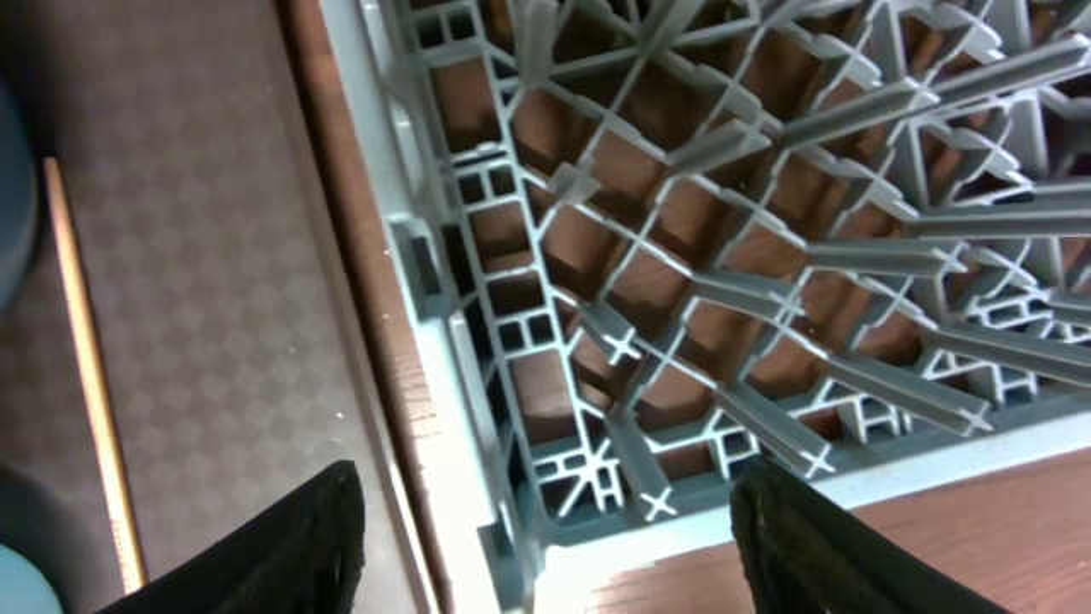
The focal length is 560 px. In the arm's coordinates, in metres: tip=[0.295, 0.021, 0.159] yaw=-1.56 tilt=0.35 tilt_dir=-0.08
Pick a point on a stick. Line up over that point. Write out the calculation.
Stick: pixel (92, 377)
Spot straight below the gripper: (529, 357)
Offset right in the image ≈ -0.204 m
Offset up in the image ≈ -0.013 m
Image right, in the arm's axes = (cos(yaw), sin(yaw)) = (cos(-1.56), sin(-1.56)) = (0.011, -1.000)
Image up, in the arm's axes = (-sin(yaw), cos(yaw)) = (1.000, 0.011)
Move = offset right × image right + offset up × image up = -0.204 × (0.011, -1.000) + (-0.013) × (1.000, 0.011) = (-0.015, 0.204) m
New position = tip + move = (0.295, 0.021) + (-0.015, 0.204) = (0.280, 0.225) m
Length of the move = √((-0.015)² + 0.204²) = 0.205 m
Lined up before the move (within 0.02 m)? 0.205 ≥ 0.02, so no
